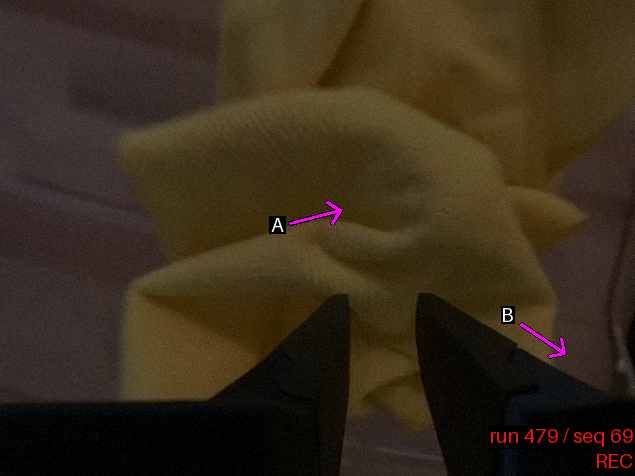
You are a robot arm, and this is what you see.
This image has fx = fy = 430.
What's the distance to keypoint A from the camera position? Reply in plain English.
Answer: It's about 5.2 inches away.
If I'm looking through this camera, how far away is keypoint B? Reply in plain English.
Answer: Maybe 9.1 inches.
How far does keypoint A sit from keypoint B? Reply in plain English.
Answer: 7.1 inches
